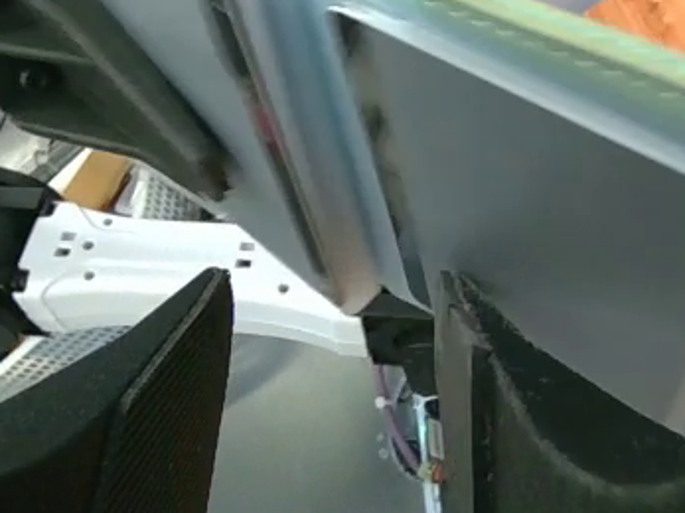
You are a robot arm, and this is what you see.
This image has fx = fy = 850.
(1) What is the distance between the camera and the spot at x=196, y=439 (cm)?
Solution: 11.6 cm from the camera.
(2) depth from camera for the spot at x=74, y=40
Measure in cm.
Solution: Its depth is about 15.6 cm.
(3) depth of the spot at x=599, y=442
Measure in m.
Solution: The spot at x=599, y=442 sits about 0.075 m away.
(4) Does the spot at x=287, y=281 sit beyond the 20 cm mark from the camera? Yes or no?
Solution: yes
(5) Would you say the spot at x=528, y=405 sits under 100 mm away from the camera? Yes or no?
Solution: yes
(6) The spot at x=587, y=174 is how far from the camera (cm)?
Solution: 10.2 cm.
